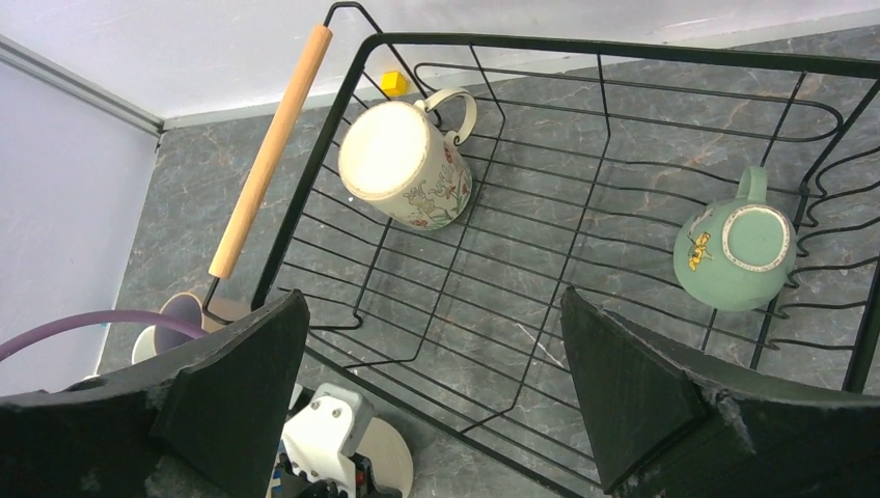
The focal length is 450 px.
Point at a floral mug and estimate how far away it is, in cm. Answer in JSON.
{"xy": [399, 166], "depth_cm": 41.2}
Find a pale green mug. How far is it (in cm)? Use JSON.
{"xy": [735, 244], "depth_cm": 32.2}
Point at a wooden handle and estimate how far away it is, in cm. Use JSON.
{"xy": [272, 149], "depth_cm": 40.1}
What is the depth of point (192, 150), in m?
0.785
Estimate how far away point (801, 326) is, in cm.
36.6
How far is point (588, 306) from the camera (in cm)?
12.3
